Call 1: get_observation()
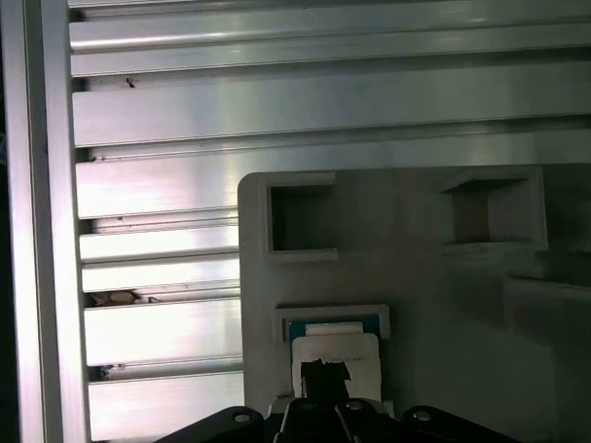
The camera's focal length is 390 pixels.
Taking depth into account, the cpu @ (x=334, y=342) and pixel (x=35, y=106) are 8.1 inches apart.
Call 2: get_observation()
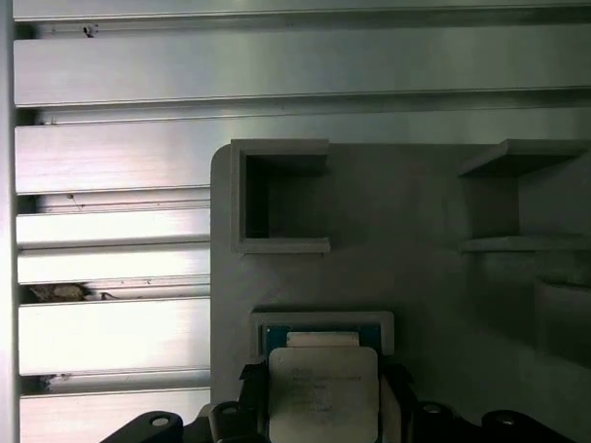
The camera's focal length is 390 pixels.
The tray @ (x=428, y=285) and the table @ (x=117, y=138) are 6.0 inches apart.
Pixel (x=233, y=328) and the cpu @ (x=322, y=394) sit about 1.8 inches from each other.
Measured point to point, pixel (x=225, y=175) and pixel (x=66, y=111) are 3.2 inches apart.
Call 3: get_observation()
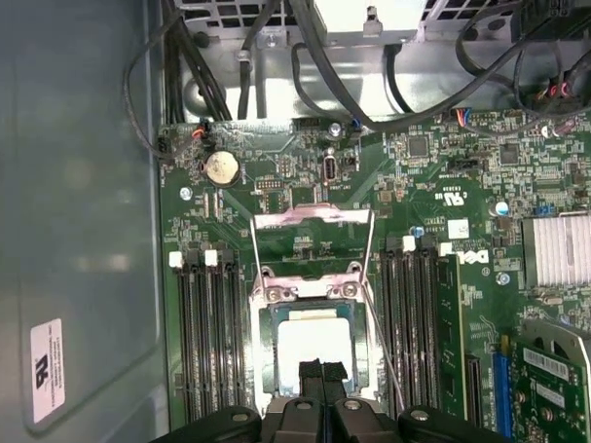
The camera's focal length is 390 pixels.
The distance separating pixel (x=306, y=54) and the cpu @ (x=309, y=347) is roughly 7.5 inches.
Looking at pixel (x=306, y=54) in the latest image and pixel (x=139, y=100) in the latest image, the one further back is pixel (x=306, y=54) in the latest image.
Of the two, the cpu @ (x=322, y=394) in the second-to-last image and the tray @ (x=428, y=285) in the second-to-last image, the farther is the tray.
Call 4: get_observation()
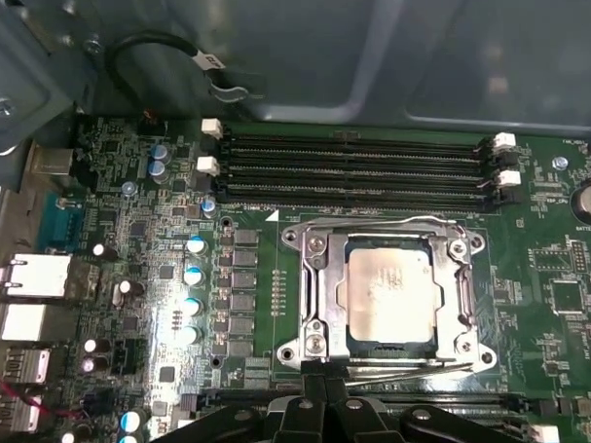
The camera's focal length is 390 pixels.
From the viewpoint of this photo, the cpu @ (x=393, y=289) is 7.1 inches away.
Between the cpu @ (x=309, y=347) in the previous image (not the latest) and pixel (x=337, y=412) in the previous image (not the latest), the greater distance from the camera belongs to the cpu @ (x=309, y=347) in the previous image (not the latest).
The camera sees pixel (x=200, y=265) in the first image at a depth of 8.3 inches.
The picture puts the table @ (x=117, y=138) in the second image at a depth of 6.8 inches.
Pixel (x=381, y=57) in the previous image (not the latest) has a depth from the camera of 10.3 inches.
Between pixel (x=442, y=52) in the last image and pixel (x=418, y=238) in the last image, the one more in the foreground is pixel (x=442, y=52) in the last image.
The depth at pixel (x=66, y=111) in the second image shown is 6.9 inches.
